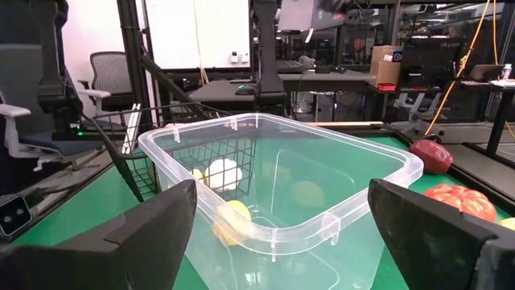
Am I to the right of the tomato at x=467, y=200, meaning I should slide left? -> No.
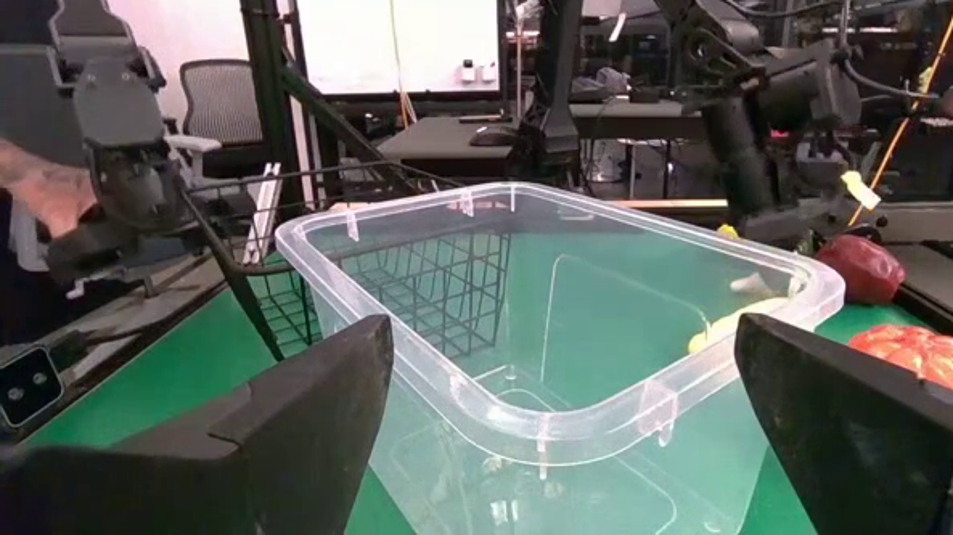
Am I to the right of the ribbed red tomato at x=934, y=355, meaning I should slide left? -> No.
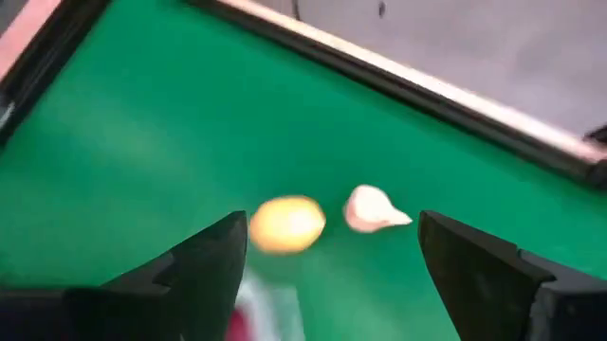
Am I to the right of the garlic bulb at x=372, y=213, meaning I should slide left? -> No.
